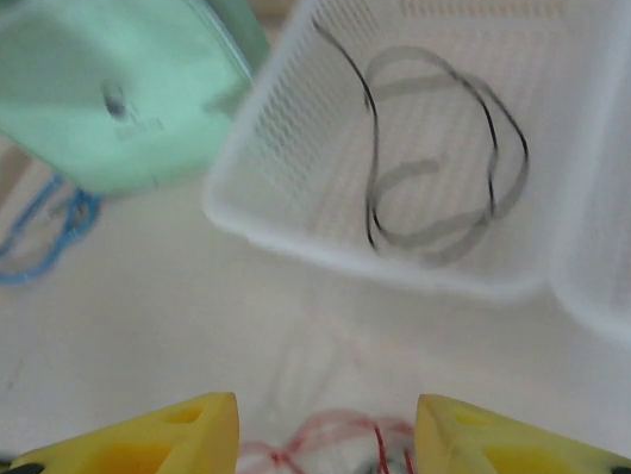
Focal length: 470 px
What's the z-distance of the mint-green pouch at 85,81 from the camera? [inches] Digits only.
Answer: 15.9
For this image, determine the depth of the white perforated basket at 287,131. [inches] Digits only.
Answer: 16.7
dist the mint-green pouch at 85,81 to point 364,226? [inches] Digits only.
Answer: 10.7
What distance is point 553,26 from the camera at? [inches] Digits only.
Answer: 17.3
